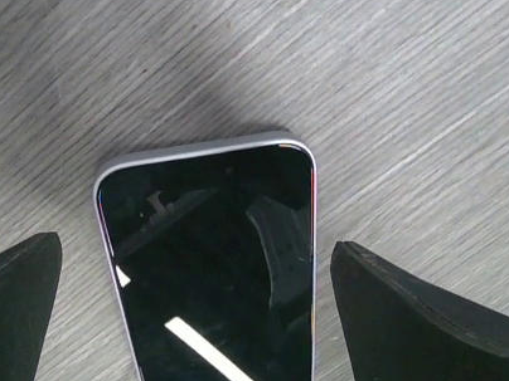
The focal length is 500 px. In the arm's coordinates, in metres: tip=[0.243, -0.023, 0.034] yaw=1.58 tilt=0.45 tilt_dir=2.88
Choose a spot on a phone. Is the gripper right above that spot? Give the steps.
Phone: at (207, 224)
Spot straight below the gripper: (187, 226)
Offset right in the picture ~ 0.007 m
Offset up in the picture ~ 0.000 m
Picture right, in the arm's axes = (cos(yaw), sin(yaw)) = (cos(1.58), sin(1.58)) = (-0.009, 1.000)
Picture up, in the arm's axes = (-sin(yaw), cos(yaw)) = (-1.000, -0.009)
Move = offset right * picture right + offset up * picture up = 0.007 * (-0.009, 1.000) + 0.000 * (-1.000, -0.009) = (0.000, 0.007) m
New position = tip + move = (0.243, -0.023) + (0.000, 0.007) = (0.243, -0.016) m
Length of the move = sqrt(0.000**2 + 0.007**2) = 0.007 m
Lined up (within 0.02 m)? 0.007 < 0.02, so yes
